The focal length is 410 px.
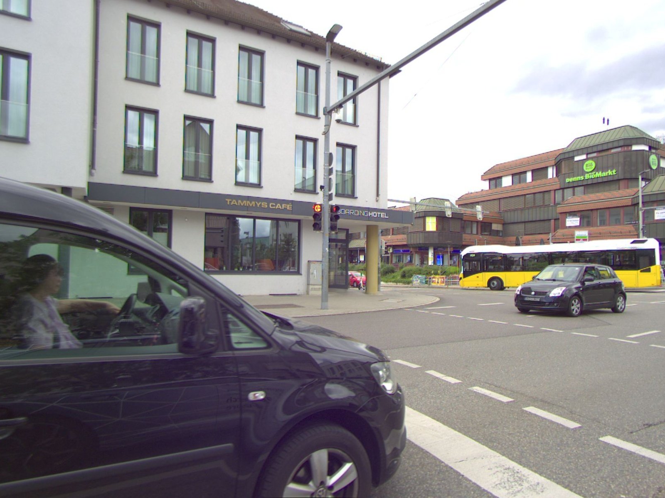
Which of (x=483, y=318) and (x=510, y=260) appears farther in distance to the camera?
(x=510, y=260)

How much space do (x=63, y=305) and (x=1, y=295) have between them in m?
0.62

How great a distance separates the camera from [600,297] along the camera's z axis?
1274 centimetres

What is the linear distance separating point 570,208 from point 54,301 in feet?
165

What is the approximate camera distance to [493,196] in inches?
2346

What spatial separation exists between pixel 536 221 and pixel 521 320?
48936mm

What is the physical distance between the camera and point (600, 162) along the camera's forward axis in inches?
1854

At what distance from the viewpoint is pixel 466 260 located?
33.7m

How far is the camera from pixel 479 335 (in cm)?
789

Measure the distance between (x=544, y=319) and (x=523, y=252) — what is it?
70.1ft

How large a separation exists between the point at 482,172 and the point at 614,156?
1928 cm

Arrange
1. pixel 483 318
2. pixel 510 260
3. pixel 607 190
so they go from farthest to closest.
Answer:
pixel 607 190 → pixel 510 260 → pixel 483 318

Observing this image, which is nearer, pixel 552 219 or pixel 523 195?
pixel 552 219

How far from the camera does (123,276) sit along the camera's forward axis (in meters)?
1.67

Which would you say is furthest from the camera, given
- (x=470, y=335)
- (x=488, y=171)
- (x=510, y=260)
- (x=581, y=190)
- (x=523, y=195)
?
(x=488, y=171)

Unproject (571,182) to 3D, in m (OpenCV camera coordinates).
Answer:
(28.38, -7.57, 50.15)

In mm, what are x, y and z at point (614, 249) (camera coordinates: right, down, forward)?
(19398, 55, 29135)

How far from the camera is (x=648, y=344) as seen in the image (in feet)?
24.0

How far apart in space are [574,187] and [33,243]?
6045cm

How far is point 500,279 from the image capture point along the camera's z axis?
3041cm

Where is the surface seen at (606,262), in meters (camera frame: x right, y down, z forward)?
(17.87, 0.83, 27.59)

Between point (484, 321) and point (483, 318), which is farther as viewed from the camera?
point (483, 318)

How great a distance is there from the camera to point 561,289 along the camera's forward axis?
12.3m
